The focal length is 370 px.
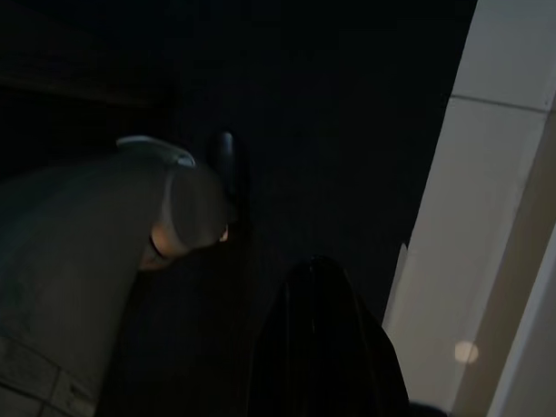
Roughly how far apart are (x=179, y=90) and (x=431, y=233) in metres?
0.530

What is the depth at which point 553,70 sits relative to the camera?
25.35 inches

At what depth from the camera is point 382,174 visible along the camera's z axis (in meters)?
0.694

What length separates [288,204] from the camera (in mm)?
714

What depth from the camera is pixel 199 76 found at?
0.676 meters

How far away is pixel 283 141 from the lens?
2.262 ft

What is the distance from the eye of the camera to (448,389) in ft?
2.524

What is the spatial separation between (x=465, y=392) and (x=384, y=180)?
454 mm

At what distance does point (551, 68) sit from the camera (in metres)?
0.643

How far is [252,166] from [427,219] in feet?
1.116

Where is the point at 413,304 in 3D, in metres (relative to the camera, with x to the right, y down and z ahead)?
(0.265, 0.188, 0.753)

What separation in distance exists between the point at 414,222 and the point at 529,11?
38.6 cm

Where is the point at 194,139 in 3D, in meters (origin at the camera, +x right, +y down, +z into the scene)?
(-0.151, -0.126, 0.701)

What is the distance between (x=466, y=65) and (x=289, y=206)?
1.272 feet

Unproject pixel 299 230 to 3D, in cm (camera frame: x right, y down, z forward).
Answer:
(4.0, 4.1, 72.3)

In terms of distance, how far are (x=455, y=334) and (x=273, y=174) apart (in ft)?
1.548

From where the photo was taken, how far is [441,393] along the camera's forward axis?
2.536 feet

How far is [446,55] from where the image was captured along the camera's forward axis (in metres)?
0.643
